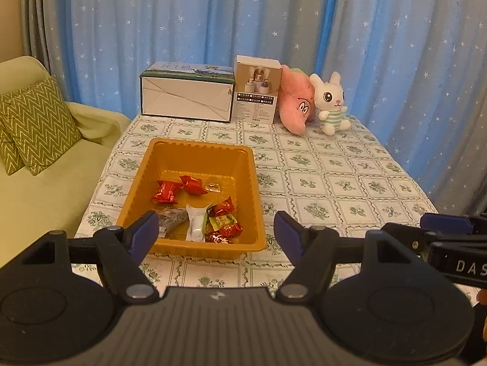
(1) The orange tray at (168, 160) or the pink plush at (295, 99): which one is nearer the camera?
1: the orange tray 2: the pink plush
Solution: 1
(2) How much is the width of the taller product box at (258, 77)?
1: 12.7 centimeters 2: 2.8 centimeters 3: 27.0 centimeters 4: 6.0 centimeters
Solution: 1
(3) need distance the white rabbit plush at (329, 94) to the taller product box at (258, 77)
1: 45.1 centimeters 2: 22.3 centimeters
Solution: 2
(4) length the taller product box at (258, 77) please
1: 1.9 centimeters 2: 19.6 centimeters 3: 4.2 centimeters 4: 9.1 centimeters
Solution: 2
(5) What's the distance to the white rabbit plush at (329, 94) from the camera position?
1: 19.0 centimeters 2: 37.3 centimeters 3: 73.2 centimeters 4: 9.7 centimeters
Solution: 3
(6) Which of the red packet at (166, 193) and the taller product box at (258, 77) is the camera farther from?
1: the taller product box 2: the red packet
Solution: 1
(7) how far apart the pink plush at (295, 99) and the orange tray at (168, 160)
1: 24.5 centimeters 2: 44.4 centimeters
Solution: 2
